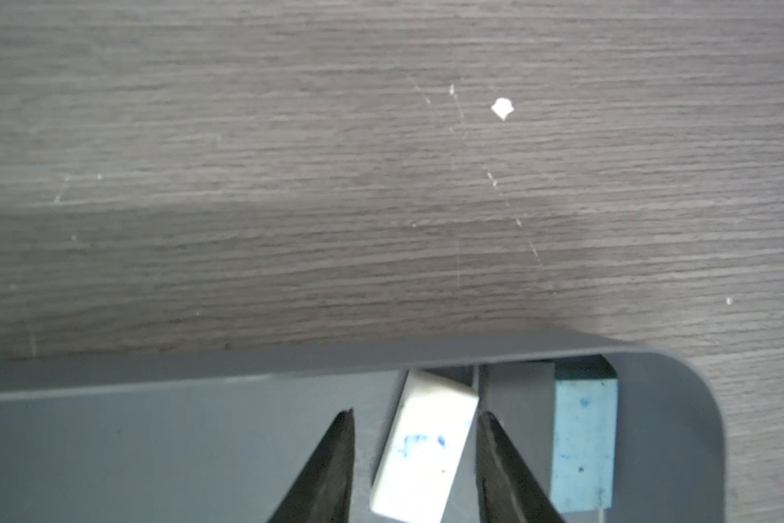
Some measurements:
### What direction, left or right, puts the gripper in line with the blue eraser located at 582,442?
Right

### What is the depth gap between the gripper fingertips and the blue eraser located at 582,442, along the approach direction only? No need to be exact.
About 1 cm

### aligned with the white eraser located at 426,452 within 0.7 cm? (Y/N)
N

